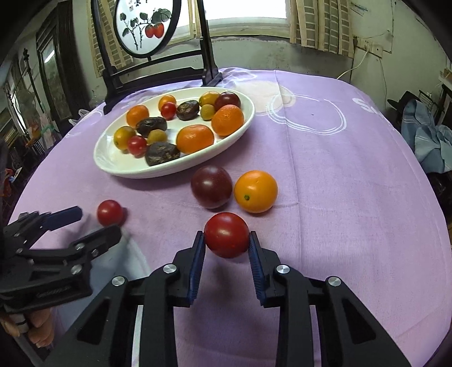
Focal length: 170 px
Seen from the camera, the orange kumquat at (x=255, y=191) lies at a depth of 13.8 centimetres.
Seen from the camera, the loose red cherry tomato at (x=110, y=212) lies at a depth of 14.5 centimetres.
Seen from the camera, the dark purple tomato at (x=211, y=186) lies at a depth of 14.5 centimetres.
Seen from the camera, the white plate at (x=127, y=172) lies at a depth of 15.6 centimetres.
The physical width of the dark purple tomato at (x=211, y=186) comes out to 3.6 centimetres.
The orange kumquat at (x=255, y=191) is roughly 3.7 centimetres across.
